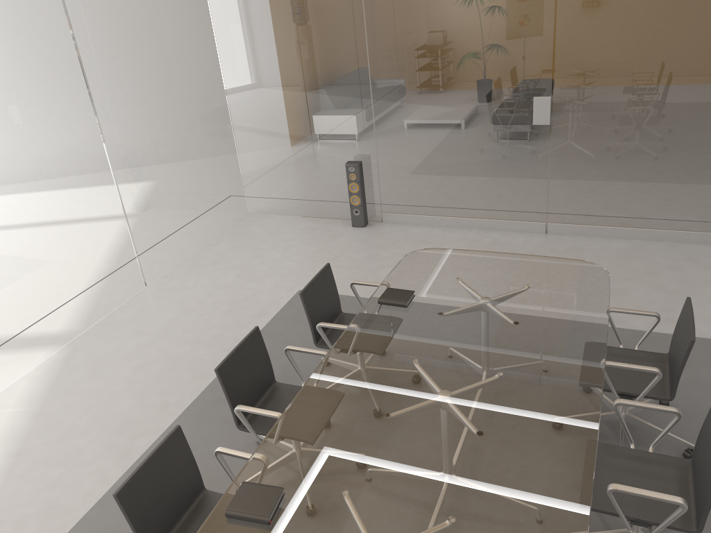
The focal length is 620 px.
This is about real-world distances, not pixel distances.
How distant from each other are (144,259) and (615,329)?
164 inches

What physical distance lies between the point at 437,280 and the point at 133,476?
2119 millimetres

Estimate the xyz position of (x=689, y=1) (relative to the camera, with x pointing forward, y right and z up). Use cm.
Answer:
(473, 257, 203)

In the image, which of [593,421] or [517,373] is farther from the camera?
[517,373]

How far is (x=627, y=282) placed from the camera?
16.5 feet

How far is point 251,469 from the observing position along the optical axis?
258 cm

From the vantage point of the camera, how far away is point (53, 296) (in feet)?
16.1

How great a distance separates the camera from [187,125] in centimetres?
619

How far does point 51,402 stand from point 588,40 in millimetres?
5039

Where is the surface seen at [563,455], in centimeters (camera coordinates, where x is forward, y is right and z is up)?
(248, 84, -76)

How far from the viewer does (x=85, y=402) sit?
4.33 metres

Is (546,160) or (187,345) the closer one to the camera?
(187,345)

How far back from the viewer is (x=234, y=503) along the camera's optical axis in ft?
7.82

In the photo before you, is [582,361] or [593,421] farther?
[582,361]

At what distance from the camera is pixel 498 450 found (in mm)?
2539

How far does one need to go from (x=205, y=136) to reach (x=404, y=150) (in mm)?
2100

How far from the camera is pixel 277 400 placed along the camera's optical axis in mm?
3443

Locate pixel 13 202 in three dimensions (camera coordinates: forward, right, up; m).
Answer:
(4.50, -2.50, 0.46)

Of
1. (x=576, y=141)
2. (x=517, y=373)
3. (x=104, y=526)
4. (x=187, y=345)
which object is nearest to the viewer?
(x=517, y=373)

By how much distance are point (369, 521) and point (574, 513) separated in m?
0.75

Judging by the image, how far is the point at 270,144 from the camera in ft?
22.3

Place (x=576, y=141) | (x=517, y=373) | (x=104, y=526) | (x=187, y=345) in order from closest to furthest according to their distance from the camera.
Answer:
(x=517, y=373), (x=104, y=526), (x=187, y=345), (x=576, y=141)

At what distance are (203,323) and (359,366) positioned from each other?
93.5 inches
